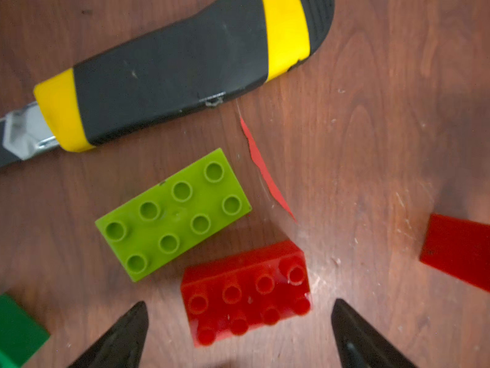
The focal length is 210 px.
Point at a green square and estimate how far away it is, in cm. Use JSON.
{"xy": [188, 207], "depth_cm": 9.6}
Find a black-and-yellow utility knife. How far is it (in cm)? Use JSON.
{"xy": [206, 59], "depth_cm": 9.4}
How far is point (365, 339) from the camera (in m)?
0.070
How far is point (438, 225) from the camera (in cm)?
13.1
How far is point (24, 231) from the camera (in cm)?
10.5
